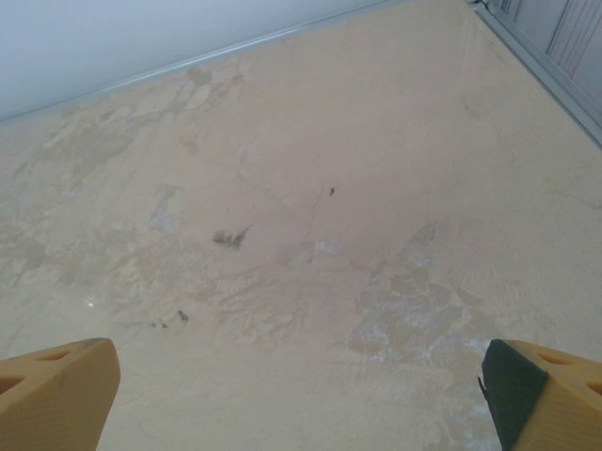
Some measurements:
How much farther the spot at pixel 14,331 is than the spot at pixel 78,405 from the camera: 23.8cm.
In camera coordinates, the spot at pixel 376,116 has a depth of 36.7cm.
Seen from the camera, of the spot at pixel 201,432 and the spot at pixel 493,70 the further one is the spot at pixel 493,70.
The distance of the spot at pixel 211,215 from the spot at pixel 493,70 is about 31.4cm.
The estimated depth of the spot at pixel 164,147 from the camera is 40.4cm.
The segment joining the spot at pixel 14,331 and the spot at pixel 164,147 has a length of 21.9cm.
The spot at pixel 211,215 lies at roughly 34.2cm from the camera.
